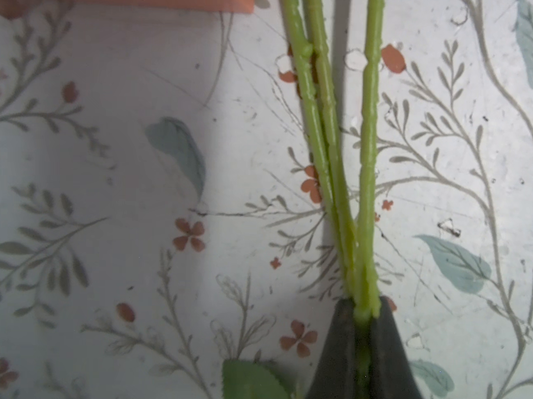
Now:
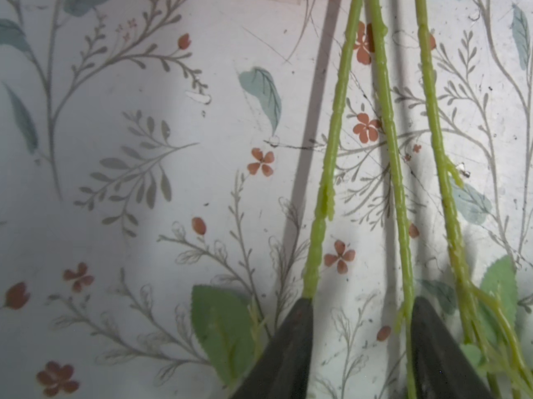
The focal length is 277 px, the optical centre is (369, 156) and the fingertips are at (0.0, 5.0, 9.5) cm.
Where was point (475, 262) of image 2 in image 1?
[471, 337]
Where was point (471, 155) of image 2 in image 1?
[461, 209]
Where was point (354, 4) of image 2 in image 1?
[285, 19]
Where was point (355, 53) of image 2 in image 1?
[294, 87]
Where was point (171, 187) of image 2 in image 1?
[86, 270]
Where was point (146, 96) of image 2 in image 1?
[36, 166]
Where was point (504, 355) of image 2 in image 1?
out of view
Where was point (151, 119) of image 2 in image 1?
[47, 193]
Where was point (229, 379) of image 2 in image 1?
out of view
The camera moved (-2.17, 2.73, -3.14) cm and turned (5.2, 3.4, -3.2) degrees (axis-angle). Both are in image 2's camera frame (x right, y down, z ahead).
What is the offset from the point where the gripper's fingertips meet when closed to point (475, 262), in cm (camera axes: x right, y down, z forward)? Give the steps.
In image 1: (471, 337)
Lens distortion: small
With the camera's turn undone = (471, 337) rotated by (-5.2, -3.4, 3.2) degrees = (448, 377)
Parallax in y = 377 - 262 = 115 px
Pixels from centre = 377 - 156 = 221 px
Depth = (focal length * move down - pixels from centre * move ahead) / parallax = (277 * 2.73 - 221 * (-3.14)) / 115 = (756.21 - (-693.94)) / 115 = 1450.15 / 115 = 12.6 cm
Right of the camera: about 4.9 cm
Down from the camera: about 4.6 cm
Offset = (right, down, depth) - fingertips = (4.9, 4.6, 12.6) - (0.0, 5.0, 9.5) = (4.9, -0.4, 3.1) cm
Between the fingers? no
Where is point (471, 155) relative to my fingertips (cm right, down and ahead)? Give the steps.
In image 1: (461, 209)
Lens distortion: small
With the camera's turn undone = (461, 209) rotated by (-5.2, -3.4, 3.2) degrees = (441, 239)
Parallax in y = 239 - 155 = 84 px
Pixels from centre = 239 - 156 = 83 px
Depth = (focal length * move down - pixels from centre * move ahead) / parallax = (277 * 2.73 - 83 * (-3.14)) / 84 = (756.21 - (-260.62)) / 84 = 1016.83 / 84 = 12.1 cm
Right of the camera = (x - centre x) * depth / focal length = (471 - 369) * 12.1 / 277 = 4.5 cm
Down from the camera = (y - centre y) * depth / focal length = (155 - 156) * 12.1 / 277 = 0.0 cm
Offset = (right, down, depth) - fingertips = (4.5, 0.0, 12.1) - (0.0, 5.0, 9.5) = (4.5, -5.0, 2.6) cm
Between the fingers? no
